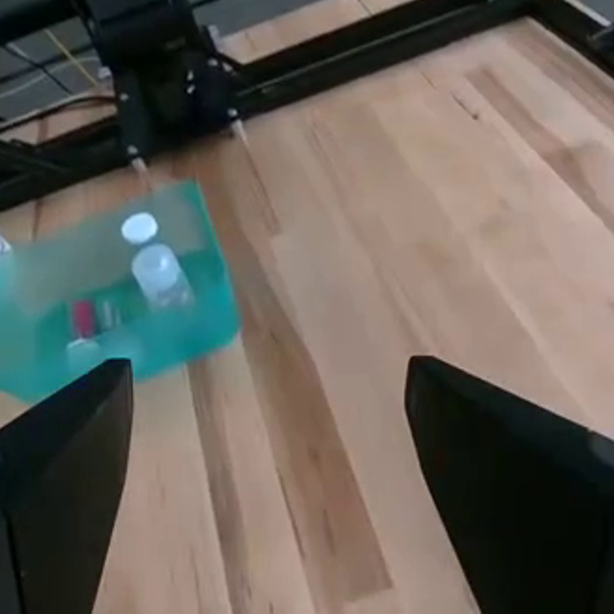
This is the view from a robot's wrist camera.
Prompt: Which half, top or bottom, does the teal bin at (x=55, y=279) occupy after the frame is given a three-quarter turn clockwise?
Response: Bottom

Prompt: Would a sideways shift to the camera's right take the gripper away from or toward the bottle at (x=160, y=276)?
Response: Away from

